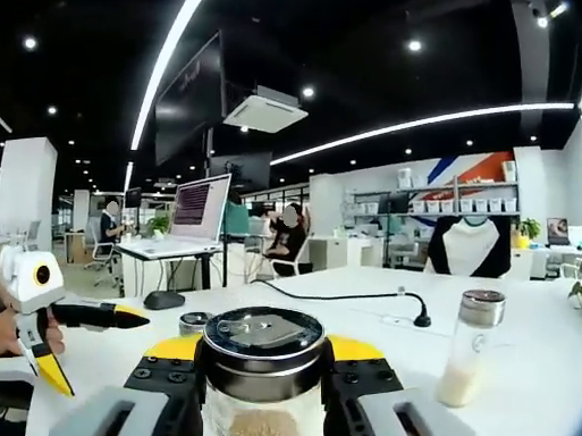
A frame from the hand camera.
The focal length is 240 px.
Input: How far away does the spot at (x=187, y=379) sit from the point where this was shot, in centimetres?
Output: Roughly 5.9 centimetres
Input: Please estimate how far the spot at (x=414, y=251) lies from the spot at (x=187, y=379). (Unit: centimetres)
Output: Roughly 429.0 centimetres
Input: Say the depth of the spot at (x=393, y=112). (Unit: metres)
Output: Roughly 3.578 metres
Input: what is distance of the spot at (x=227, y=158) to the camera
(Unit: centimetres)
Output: Roughly 200.2 centimetres
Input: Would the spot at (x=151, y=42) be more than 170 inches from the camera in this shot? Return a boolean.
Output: False
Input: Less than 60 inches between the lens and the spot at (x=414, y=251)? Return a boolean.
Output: False
